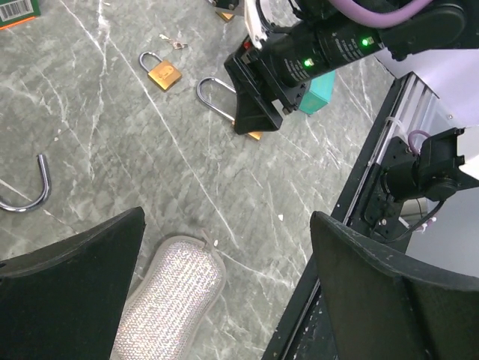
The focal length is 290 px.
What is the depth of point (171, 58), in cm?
41.8
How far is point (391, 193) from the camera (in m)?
0.508
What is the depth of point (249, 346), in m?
0.369
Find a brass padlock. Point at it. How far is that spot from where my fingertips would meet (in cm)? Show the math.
Where the fingertips would meet: pixel (226, 216), depth ≈ 14.9 cm
Brass padlock: pixel (165, 75), depth ≈ 39.6 cm
Ahead = object depth - fingertip depth = 39.6 - 14.9 = 24.7 cm
Right of the fingertips ≈ -9.3 cm
Down from the fingertips ≈ -16.2 cm
Straight-line distance = √(ahead² + right² + down²) = √(24.7² + (-9.3)² + (-16.2)²) = 31.0 cm
